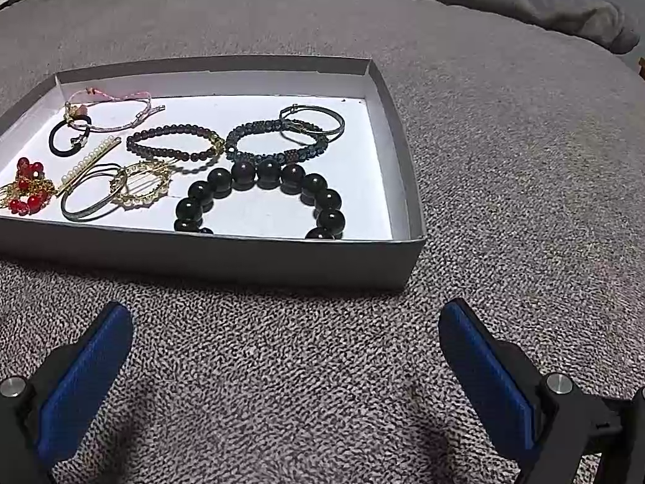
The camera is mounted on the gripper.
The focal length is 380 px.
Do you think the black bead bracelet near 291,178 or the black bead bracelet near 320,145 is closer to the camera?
The black bead bracelet near 291,178.
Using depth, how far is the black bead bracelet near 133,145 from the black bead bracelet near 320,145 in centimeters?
12.9 centimeters.
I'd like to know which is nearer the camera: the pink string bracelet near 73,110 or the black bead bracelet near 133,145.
The black bead bracelet.
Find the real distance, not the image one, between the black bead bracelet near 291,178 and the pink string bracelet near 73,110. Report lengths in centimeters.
21.7 centimeters.
